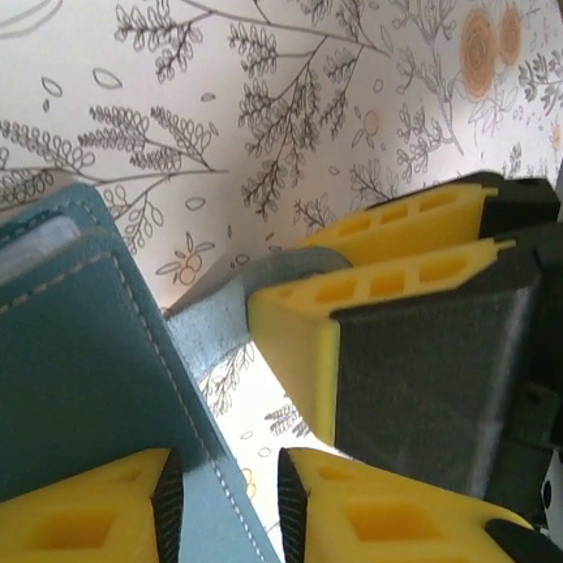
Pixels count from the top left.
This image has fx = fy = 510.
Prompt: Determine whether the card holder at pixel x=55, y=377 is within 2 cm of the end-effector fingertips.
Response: No.

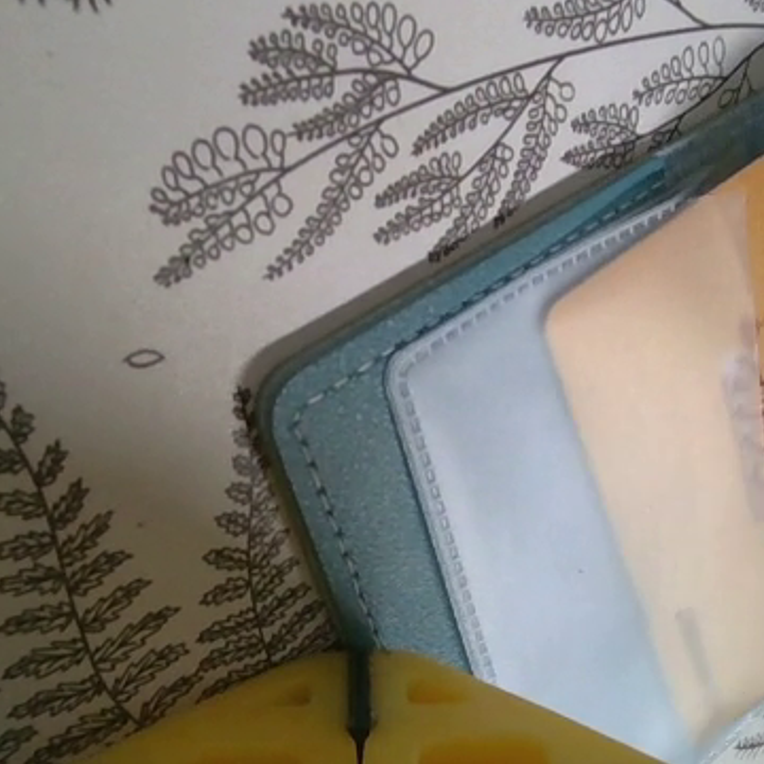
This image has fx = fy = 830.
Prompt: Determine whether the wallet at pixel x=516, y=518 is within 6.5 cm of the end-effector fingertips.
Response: Yes.

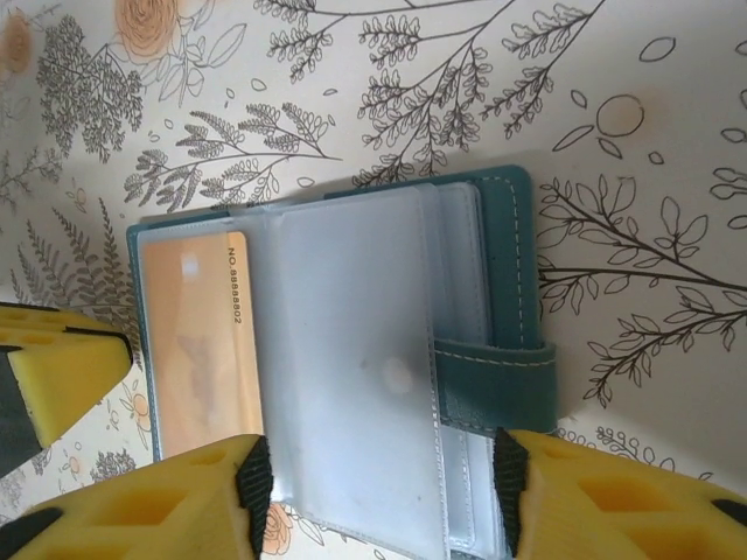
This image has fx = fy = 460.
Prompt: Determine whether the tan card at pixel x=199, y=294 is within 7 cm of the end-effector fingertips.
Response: No.

